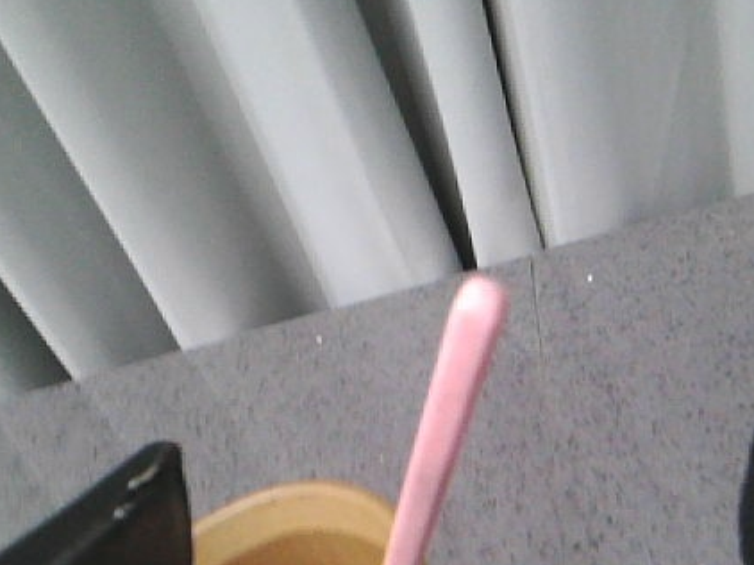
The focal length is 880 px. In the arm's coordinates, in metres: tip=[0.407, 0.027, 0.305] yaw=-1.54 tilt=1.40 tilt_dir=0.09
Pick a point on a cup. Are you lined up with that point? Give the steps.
Cup: pixel (286, 558)
Where the gripper would land if lowered straight down: below the image
Error right in the image ≈ -0.081 m
Error up in the image ≈ 0.073 m
Image right, in the arm's axes = (cos(yaw), sin(yaw)) = (cos(-1.54), sin(-1.54)) = (0.031, -1.000)
Image up, in the arm's axes = (-sin(yaw), cos(yaw)) = (1.000, 0.031)
Move = error right × image right + error up × image up = -0.081 × (0.031, -1.000) + 0.073 × (1.000, 0.031) = (0.070, 0.083) m
New position = tip + move = (0.407, 0.027) + (0.070, 0.083) = (0.477, 0.110) m
Length of the move = √(0.070² + 0.083²) = 0.109 m
Lined up (within 0.02 m)? 0.109 ≥ 0.02, so no
